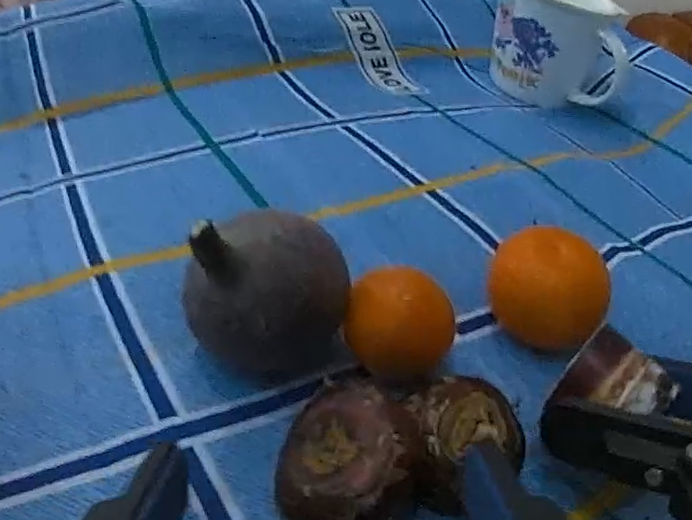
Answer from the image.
### Can you see whether the dark brown fruit @ 265,288 or the white printed mug is farther from the camera?
Of the dark brown fruit @ 265,288 and the white printed mug, the more distant from the viewpoint is the white printed mug.

### Who's farther from the camera here, the dark purple-brown fruit @ 352,448 or the orange @ 549,280?
Of the dark purple-brown fruit @ 352,448 and the orange @ 549,280, the one with the larger depth is the orange.

### Find the true width of the dark brown fruit @ 265,288.
The dark brown fruit @ 265,288 measures 4.7 centimetres across.

### dist the dark brown fruit @ 265,288 to the dark purple-brown fruit @ 352,448?
The estimated distance from the dark purple-brown fruit @ 352,448 to the dark brown fruit @ 265,288 is 4.8 centimetres.

